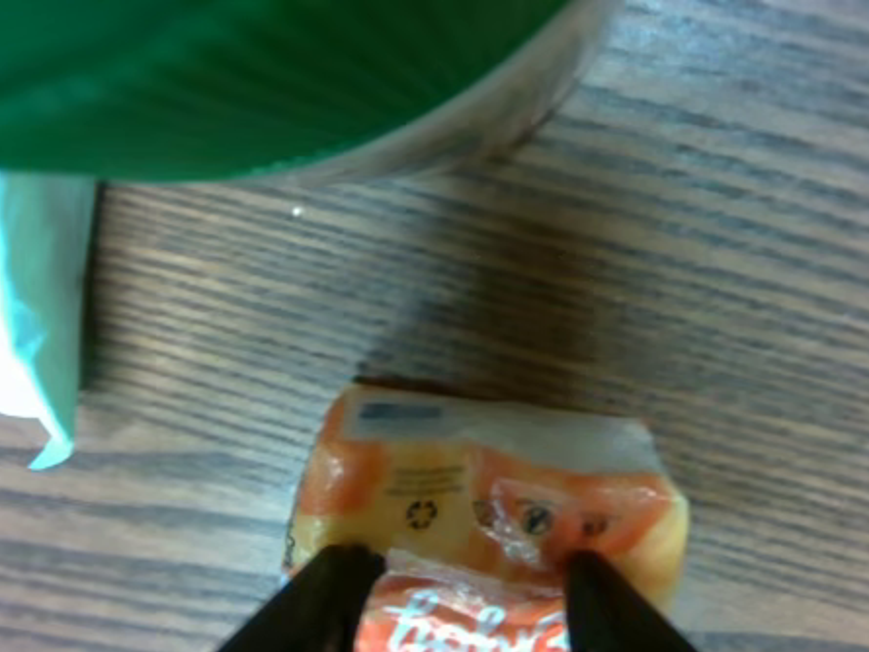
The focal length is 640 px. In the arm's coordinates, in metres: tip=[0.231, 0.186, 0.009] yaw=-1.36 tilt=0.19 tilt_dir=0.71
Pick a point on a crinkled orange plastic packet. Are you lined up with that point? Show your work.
Crinkled orange plastic packet: at (475, 487)
Going straight down, the gripper lands at: (461, 581)
Error right in the image: about 0.002 m
Error up in the image: about 0.018 m
Image right, in the arm's axes = (cos(yaw), sin(yaw)) = (cos(-1.36), sin(-1.36)) = (0.209, -0.978)
Image up, in the arm's axes = (-sin(yaw), cos(yaw)) = (0.978, 0.209)
Move = error right * image right + error up * image up = 0.002 * (0.209, -0.978) + 0.018 * (0.978, 0.209) = (0.018, 0.002) m
New position = tip + move = (0.231, 0.186) + (0.018, 0.002) = (0.249, 0.188) m
Length of the move = sqrt(0.018^2 + 0.002^2) = 0.018 m
Lined up (within 0.02 m)? 0.018 < 0.02, so yes
